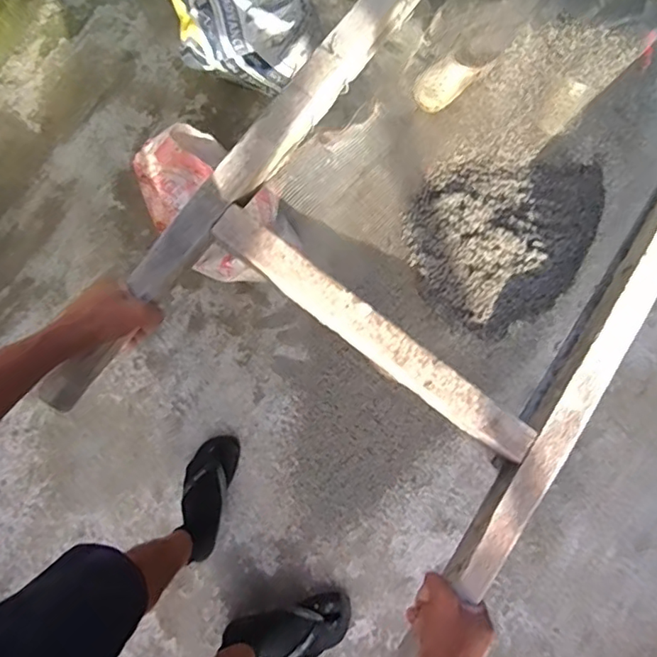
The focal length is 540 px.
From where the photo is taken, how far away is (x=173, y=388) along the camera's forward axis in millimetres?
1314

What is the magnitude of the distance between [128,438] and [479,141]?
102.2 cm

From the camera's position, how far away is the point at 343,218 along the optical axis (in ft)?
2.288

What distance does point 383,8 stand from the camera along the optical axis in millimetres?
683

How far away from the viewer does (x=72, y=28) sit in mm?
1539

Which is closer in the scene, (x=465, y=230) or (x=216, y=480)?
(x=465, y=230)

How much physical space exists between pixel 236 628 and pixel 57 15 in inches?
68.07

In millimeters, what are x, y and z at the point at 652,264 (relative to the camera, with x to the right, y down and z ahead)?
(404, -81, 658)

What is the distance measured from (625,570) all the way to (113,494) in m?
1.169

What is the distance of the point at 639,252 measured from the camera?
26.48 inches

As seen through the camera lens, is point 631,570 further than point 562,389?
Yes

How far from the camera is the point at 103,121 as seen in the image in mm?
1462

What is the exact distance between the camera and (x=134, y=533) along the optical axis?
1262mm

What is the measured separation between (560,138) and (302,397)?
80.5cm

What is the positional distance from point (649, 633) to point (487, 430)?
0.959 m

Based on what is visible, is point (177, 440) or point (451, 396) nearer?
point (451, 396)

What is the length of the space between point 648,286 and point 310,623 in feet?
3.208

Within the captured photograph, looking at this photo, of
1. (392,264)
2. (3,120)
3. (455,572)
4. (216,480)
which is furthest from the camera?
(3,120)

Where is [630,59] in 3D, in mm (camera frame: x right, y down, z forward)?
(476, -425, 801)

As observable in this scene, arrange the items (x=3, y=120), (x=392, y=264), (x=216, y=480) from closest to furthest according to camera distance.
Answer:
(x=392, y=264) → (x=216, y=480) → (x=3, y=120)

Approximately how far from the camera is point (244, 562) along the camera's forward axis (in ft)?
4.097

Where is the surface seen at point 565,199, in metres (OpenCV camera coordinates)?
(0.350, -0.191, 0.769)

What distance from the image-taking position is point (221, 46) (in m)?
1.287
